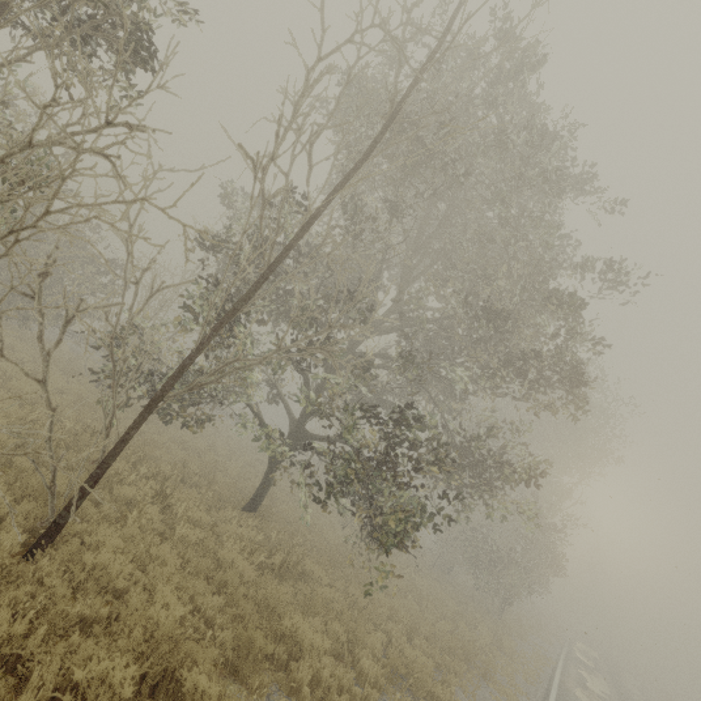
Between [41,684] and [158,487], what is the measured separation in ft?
20.7

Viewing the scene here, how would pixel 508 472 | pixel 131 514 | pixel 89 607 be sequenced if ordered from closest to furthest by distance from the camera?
pixel 89 607 < pixel 131 514 < pixel 508 472

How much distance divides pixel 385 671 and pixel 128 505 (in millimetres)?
6421

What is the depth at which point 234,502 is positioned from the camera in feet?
44.8

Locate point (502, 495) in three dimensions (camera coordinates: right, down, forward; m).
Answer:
(4.51, 4.25, 12.22)

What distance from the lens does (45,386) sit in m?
5.80

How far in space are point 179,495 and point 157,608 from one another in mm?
4677

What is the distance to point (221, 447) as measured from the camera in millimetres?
21547

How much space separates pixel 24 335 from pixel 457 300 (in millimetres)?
17383

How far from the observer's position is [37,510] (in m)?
6.44

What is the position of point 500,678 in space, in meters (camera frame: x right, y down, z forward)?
(4.97, 10.82, 13.70)

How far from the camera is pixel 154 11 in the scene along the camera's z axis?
5599mm

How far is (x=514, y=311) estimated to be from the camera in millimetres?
11924

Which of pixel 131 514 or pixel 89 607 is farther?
pixel 131 514

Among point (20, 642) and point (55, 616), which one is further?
point (55, 616)

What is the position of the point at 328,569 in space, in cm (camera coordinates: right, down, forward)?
(-60, 631, 1205)

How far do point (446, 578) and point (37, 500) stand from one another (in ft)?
83.7

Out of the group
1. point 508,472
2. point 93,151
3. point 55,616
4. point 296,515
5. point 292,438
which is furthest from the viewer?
point 296,515

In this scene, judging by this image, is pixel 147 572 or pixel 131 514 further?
pixel 131 514

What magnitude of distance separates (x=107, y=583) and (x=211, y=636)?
6.02 feet

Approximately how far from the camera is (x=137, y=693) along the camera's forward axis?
4.87 metres

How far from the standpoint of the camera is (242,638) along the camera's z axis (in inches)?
242
